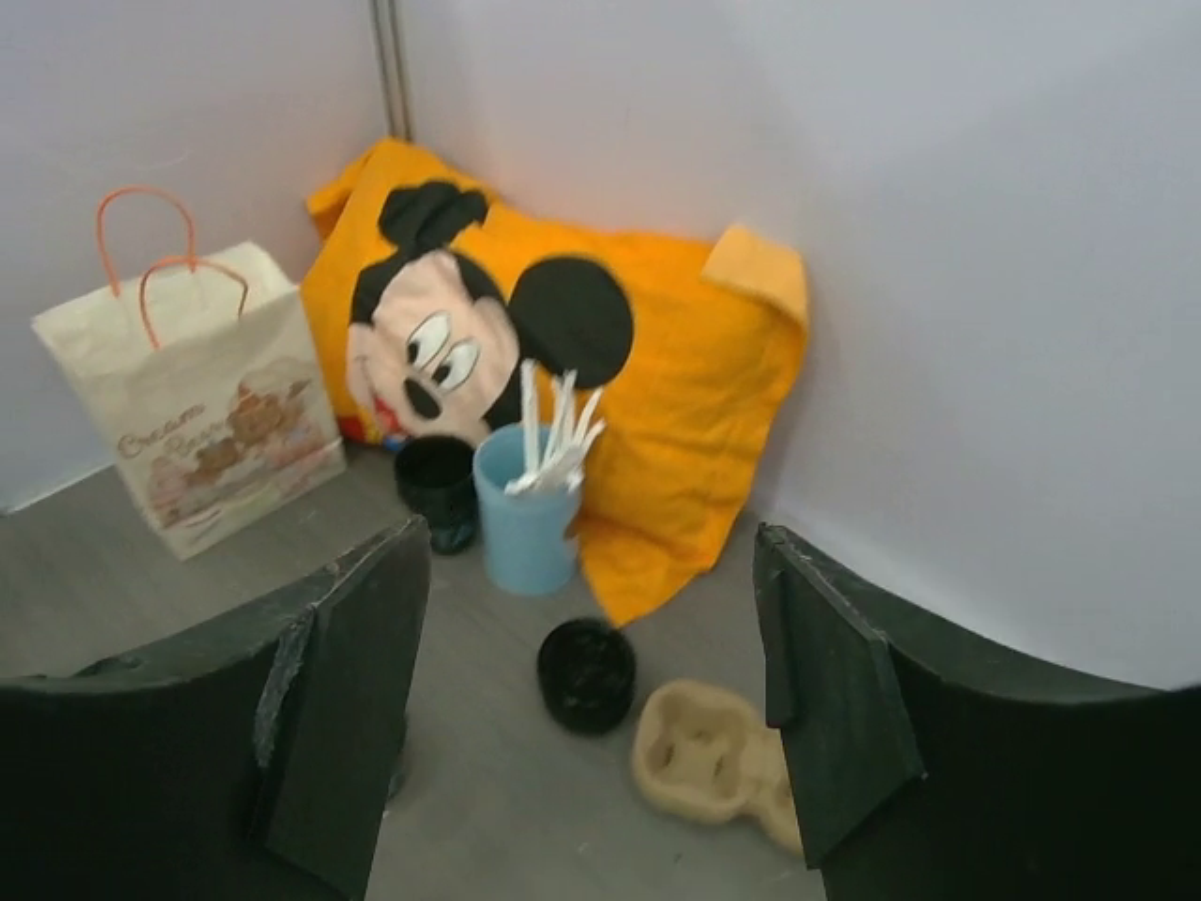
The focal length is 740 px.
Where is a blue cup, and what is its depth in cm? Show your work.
Pixel: (532, 552)
Edges: (480, 515), (579, 503)
Size in pixels = √((579 − 480)² + (515 − 503)²) = 100 px
Physical size ≈ 9.9 cm
Distance = focal length × physical size / size in pixels = 740 × 9.9 / 100 = 73.3 cm
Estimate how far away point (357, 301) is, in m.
0.874
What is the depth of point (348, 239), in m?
0.909
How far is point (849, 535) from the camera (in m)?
0.859
